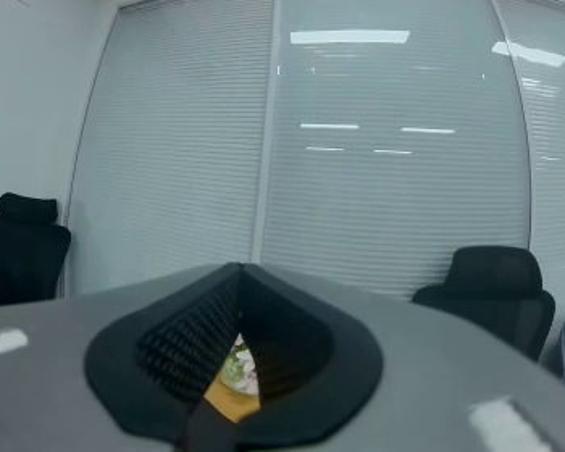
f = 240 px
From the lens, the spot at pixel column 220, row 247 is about 98.4 cm away.
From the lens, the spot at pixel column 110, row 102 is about 98.5 cm away.
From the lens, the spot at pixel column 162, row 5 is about 89.0 cm away.
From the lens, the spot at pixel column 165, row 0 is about 88.3 cm away.
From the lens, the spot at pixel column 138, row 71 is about 94.8 cm away.
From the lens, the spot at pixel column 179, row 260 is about 101.4 cm away.
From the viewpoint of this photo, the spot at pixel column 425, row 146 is 83.9 cm away.
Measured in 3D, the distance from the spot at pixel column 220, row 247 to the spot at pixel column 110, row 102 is 97.9 cm.
